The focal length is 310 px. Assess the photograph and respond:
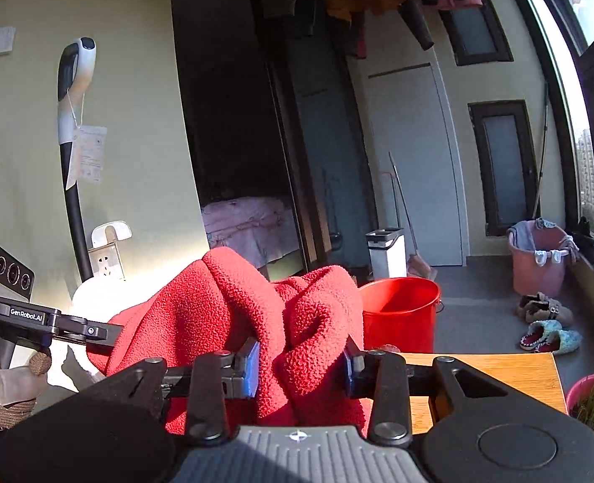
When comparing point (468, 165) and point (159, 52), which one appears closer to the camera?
point (159, 52)

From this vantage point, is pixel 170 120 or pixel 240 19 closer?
pixel 170 120

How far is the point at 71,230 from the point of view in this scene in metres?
0.46

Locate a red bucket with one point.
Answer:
[400, 312]

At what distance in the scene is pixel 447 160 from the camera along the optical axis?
77.48 inches

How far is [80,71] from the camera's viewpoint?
0.34m

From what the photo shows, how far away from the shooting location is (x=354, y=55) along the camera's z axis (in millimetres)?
1528

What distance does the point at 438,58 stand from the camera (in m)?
1.79

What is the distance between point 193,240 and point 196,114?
1.14 meters

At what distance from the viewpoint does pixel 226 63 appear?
160.6 cm

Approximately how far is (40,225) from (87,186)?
154 millimetres

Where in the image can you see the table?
(504,379)

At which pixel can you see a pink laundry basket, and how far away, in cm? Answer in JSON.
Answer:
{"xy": [538, 280], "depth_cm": 127.7}

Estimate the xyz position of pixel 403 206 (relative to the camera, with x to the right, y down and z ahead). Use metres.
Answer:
(0.729, -0.248, 2.069)

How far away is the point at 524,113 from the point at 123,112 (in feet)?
7.33

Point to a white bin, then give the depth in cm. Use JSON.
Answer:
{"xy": [387, 253], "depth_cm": 179.0}

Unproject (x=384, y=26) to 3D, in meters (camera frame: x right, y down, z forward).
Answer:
(0.650, -1.636, 1.894)

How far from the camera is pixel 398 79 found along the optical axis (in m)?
1.98

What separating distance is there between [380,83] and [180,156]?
178.2cm

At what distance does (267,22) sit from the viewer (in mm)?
1365

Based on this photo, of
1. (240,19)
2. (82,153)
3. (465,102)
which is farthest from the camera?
(465,102)
